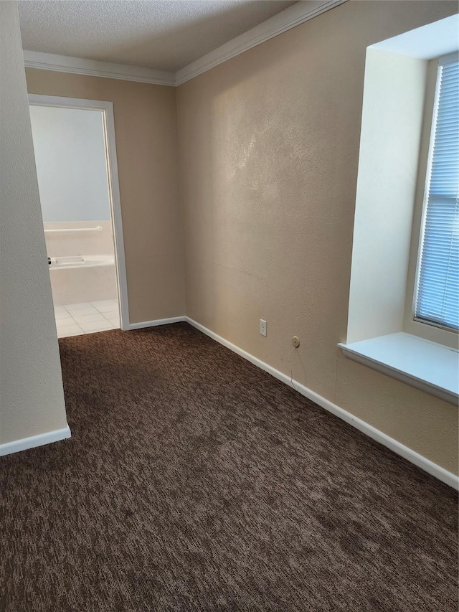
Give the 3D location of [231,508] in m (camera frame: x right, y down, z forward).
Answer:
(0.01, 0.86, 1.80)

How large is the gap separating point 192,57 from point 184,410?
8.99ft

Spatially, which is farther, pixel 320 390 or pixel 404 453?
pixel 320 390

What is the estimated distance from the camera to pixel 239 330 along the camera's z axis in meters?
3.48

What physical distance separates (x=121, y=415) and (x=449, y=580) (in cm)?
182

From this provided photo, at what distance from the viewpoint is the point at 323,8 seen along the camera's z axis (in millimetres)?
2229

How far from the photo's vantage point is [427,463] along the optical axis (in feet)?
6.57

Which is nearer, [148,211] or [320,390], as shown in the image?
[320,390]

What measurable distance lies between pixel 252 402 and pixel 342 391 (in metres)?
0.58

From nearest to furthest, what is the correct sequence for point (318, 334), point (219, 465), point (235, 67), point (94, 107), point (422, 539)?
1. point (422, 539)
2. point (219, 465)
3. point (318, 334)
4. point (235, 67)
5. point (94, 107)

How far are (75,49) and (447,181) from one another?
2823mm

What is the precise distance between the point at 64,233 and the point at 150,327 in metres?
2.22

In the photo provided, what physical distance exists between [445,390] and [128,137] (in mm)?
3287

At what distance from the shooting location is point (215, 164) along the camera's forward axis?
3.47 metres

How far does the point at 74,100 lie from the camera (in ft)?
11.6

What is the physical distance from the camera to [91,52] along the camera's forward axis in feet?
10.7

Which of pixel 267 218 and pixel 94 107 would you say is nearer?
pixel 267 218

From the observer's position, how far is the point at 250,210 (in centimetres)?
309

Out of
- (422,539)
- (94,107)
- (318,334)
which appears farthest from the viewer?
(94,107)

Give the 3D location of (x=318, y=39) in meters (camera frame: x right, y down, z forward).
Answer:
(0.48, -1.45, 2.30)

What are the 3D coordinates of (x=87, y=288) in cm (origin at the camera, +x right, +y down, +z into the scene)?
(-179, -22, 536)

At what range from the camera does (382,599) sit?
4.55 ft

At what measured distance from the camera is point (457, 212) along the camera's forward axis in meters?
2.12
